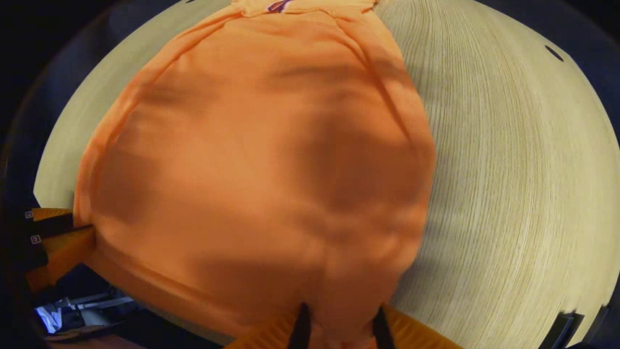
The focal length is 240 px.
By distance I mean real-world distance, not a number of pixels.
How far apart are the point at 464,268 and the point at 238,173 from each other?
0.529ft

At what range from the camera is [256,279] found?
0.408ft

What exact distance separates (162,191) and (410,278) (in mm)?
182

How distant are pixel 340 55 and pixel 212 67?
111 millimetres

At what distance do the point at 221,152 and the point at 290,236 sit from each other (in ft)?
0.255

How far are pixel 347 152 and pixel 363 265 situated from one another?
7.6 cm

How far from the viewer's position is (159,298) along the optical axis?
12.4cm

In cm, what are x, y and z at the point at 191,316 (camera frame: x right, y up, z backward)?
(-9.1, -10.8, -12.1)

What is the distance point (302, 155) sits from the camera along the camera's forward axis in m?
0.142

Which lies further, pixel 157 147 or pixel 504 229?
pixel 157 147

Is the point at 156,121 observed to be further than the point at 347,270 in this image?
Yes

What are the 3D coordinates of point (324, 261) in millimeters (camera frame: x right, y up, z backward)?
(7, -56, -123)

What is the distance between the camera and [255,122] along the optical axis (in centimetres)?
15.2

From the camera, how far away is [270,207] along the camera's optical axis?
0.133m

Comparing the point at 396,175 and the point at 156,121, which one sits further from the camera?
the point at 156,121

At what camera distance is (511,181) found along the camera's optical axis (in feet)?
0.416

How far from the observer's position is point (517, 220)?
0.117 m

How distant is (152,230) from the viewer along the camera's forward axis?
13.9cm

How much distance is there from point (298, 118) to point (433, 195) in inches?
4.04

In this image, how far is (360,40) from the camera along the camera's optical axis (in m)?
0.162

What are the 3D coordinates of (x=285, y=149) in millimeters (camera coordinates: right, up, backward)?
(-16, 18, -144)
